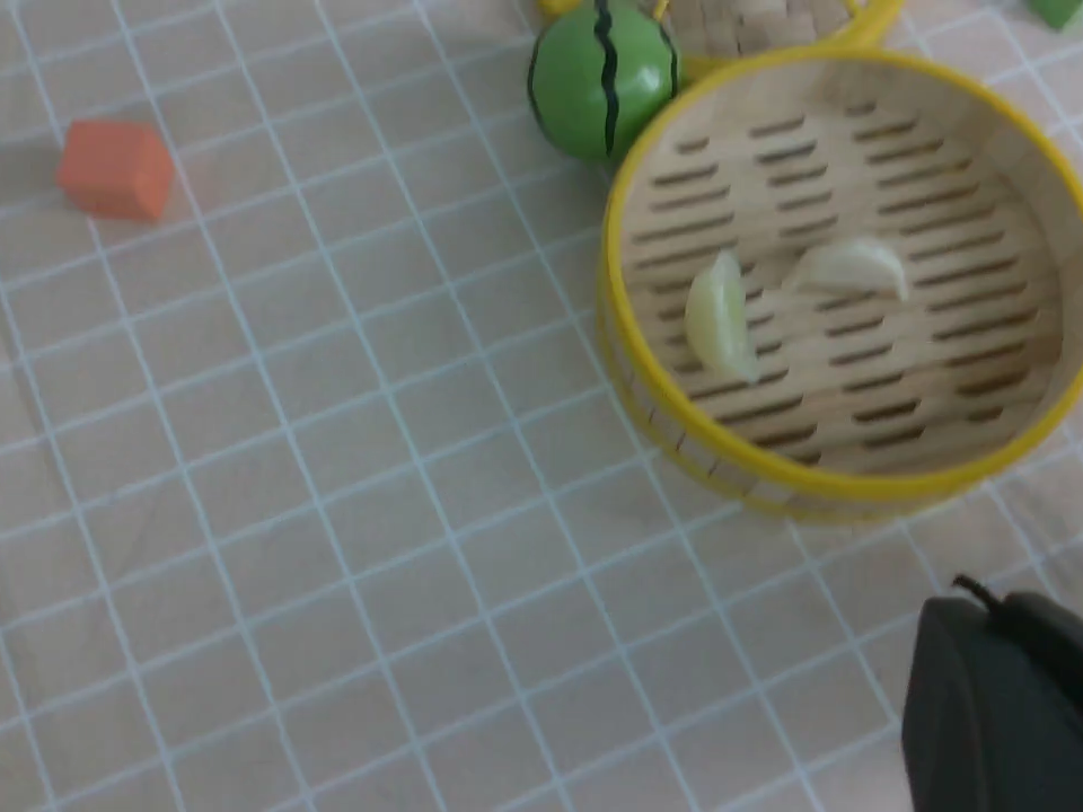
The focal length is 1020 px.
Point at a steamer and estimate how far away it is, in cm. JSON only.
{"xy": [831, 478], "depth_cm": 41.1}
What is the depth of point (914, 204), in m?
0.482
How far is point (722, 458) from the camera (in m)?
0.423
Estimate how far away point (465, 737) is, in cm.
43.7
